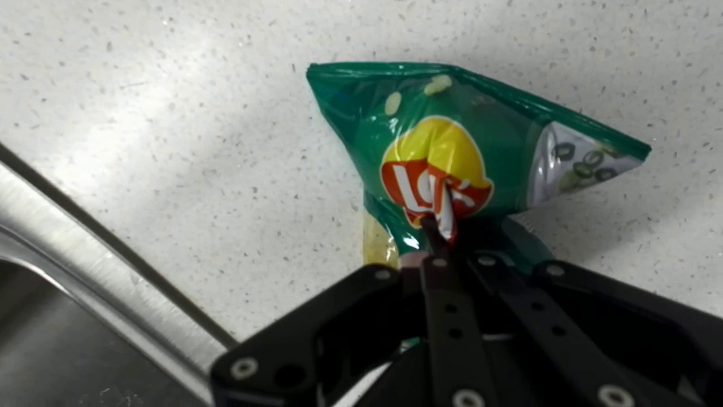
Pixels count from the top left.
the logo at (435, 181) width estimate (cm):
4
